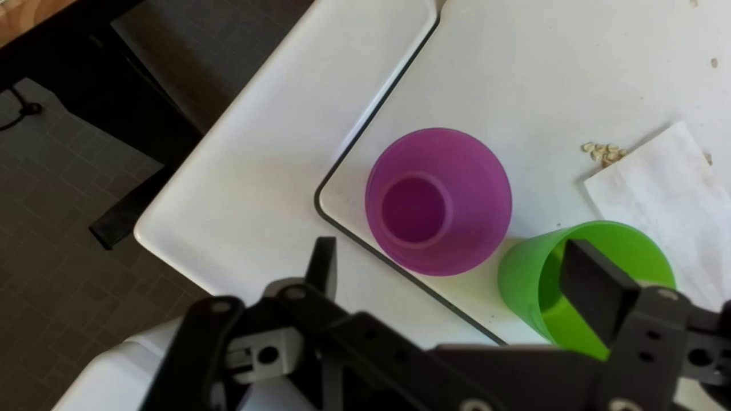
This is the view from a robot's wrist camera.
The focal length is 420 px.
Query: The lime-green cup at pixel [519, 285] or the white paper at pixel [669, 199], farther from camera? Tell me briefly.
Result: My answer is the white paper.
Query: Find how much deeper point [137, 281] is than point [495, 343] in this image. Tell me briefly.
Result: Roughly 877mm.
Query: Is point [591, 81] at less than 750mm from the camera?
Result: Yep
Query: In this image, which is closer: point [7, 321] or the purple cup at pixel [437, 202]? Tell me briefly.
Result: That's the purple cup at pixel [437, 202].
